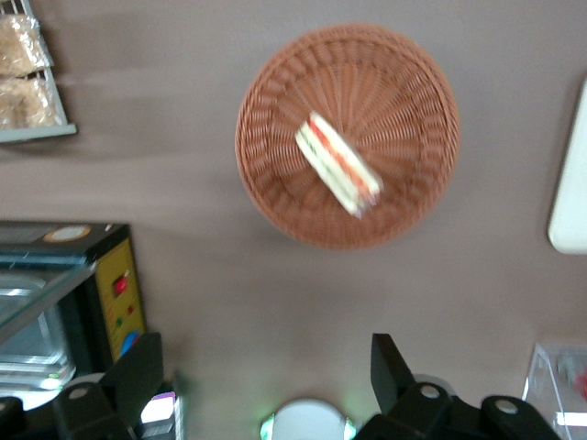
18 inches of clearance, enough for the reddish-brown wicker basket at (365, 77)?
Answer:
Yes.
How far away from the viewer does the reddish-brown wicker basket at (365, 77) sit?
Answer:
Estimated at 47.7 centimeters.
